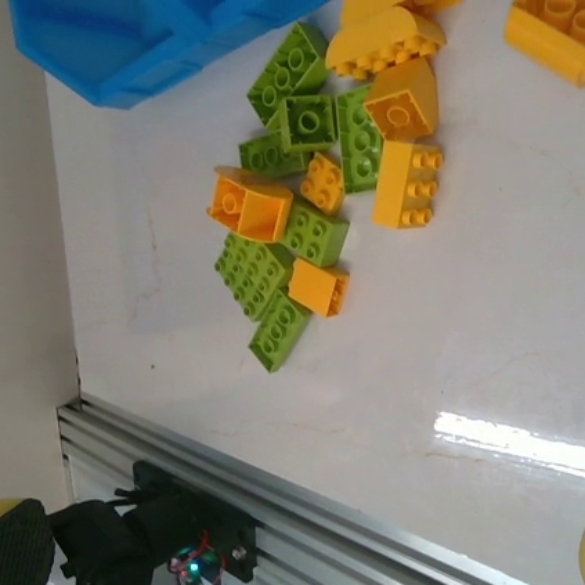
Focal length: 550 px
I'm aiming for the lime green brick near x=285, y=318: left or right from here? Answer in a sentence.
Horizontally, the lime green brick near x=285, y=318 is offset from the gripper to the left.
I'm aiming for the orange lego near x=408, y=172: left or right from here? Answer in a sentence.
Horizontally, the orange lego near x=408, y=172 is offset from the gripper to the right.
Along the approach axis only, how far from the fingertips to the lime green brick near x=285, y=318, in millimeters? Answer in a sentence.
Measured along the approach axis, the fingertips are short of the lime green brick near x=285, y=318 by 310 mm.
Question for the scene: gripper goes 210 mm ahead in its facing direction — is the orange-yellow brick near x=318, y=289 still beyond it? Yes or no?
yes
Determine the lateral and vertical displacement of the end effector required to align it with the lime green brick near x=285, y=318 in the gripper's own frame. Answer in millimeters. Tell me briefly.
You'd move 20 mm left and 107 mm down.
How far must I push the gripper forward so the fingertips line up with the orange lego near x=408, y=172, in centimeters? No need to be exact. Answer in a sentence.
Ignoring sideways offset, the orange lego near x=408, y=172 is ahead of the fingertips along the approach axis by 24 cm.
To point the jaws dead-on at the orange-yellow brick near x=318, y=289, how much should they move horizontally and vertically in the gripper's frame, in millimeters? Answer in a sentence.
It's 5 mm right and 72 mm down in the gripper's frame.
